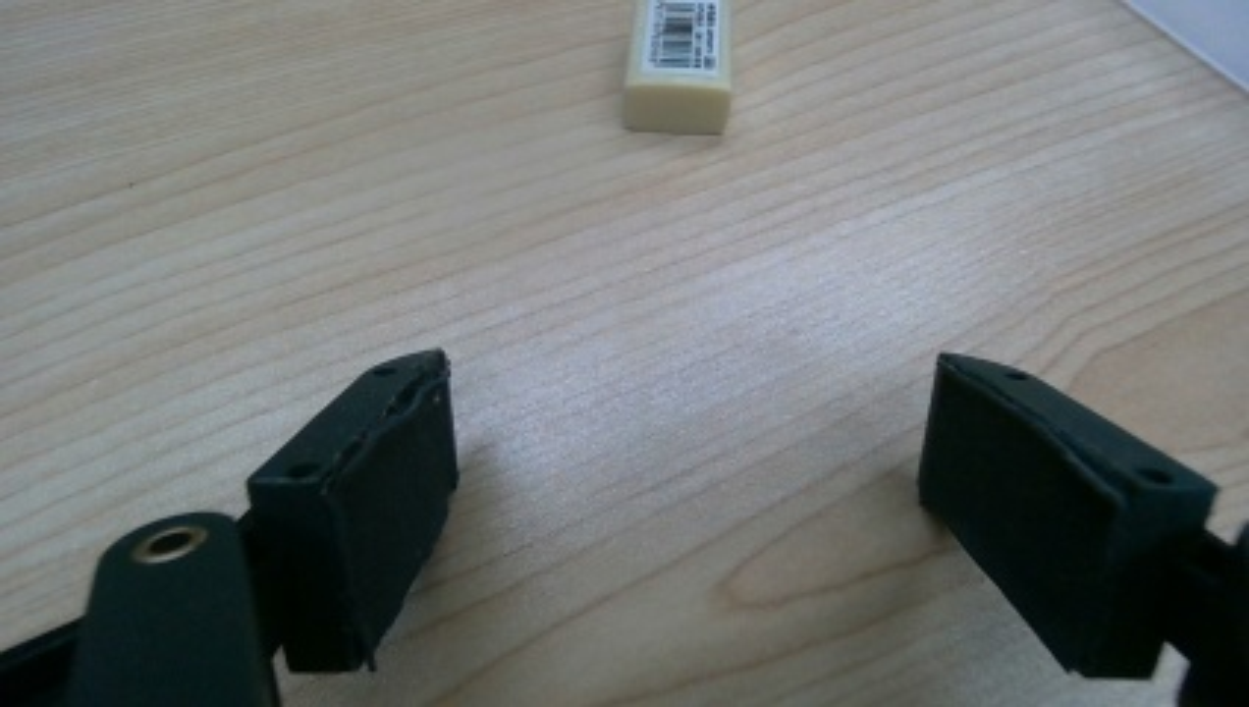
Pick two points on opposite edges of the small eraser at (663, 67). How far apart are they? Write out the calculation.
Physical span ≈ 2.1 cm
Edge pixels: (628, 67), (729, 67)
Apparent span = 729 - 628 = 101 px
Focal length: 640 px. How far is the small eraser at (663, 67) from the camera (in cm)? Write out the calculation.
Distance = focal length × physical span / apparent span = 640 × 2.1 / 101 = 13.3 cm
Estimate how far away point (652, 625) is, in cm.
9.4
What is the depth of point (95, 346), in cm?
11.5
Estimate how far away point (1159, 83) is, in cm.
15.0
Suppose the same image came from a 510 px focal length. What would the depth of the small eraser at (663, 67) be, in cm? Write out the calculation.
Distance = focal length × physical span / apparent span = 510 × 2.1 / 101 = 10.6 cm
